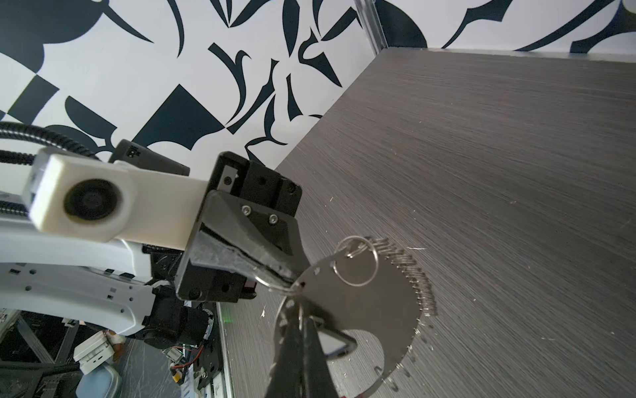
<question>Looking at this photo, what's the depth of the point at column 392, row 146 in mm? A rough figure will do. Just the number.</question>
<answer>429</answer>
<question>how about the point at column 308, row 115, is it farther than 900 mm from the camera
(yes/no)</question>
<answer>No.</answer>
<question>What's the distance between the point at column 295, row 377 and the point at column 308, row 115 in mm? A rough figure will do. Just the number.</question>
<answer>690</answer>
